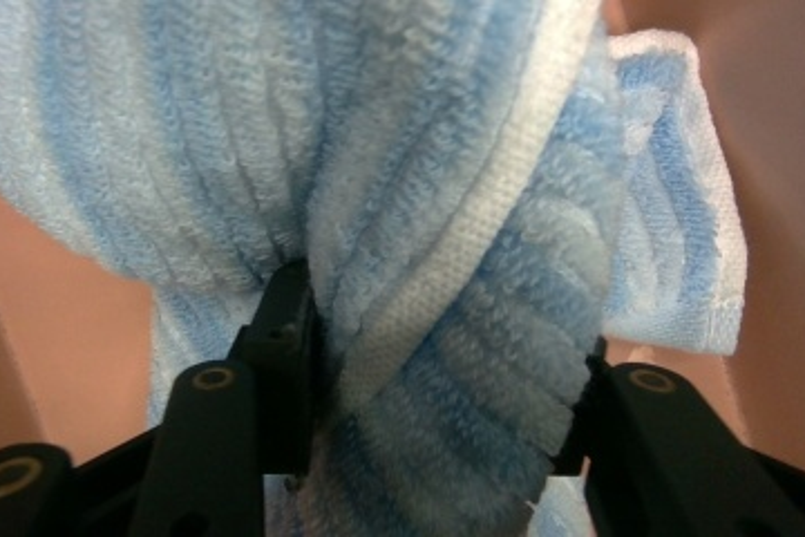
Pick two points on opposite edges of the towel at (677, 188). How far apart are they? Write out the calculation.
Actual size ≈ 7.4 cm
Edges: (674, 349), (681, 33)
Size in the image = √((681 − 674)² + (349 − 33)²) = 316 px
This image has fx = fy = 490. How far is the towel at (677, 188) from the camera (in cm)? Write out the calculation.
Depth = focal length × actual size / size in the image = 490 × 7.4 / 316 = 11.5 cm
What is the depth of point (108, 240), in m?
0.09
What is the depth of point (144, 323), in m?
0.13
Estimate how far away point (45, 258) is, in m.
0.12
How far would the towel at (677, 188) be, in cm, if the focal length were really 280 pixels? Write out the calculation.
Depth = focal length × actual size / size in the image = 280 × 7.4 / 316 = 6.6 cm
